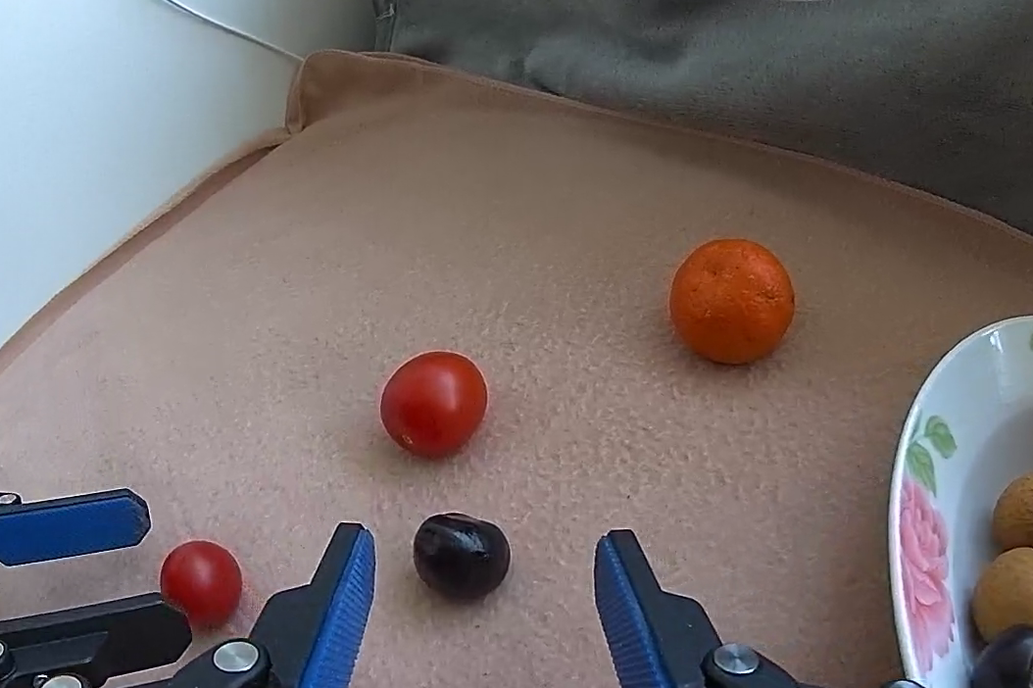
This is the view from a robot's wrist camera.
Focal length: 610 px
Suppose a fan blew on the white floral plate at (945,480) from the side that faces the centre of the picture. Which way would it get pushed, left or right?
right
If you covered the half of the photo that does show the part of the white floral plate at (945,480), which half would stay visible, left or right?
left
